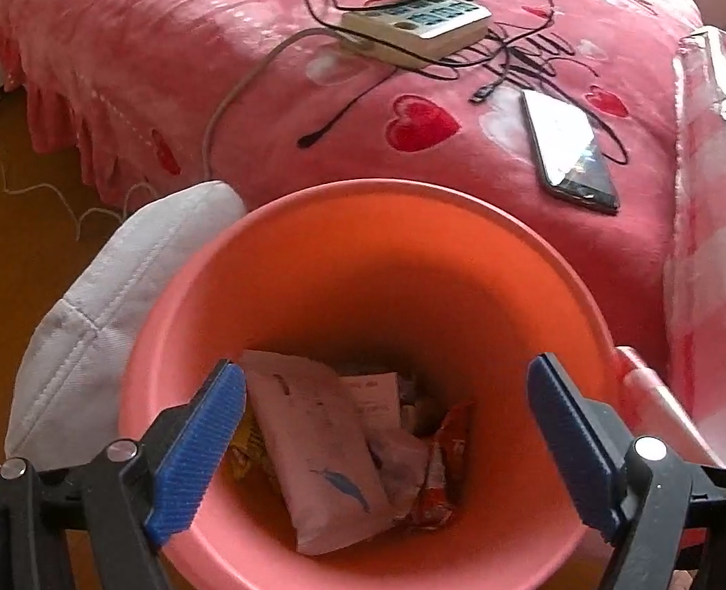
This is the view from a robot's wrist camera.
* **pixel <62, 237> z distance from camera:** 720 mm
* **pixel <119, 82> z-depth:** 391 mm
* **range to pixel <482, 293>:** 253 mm
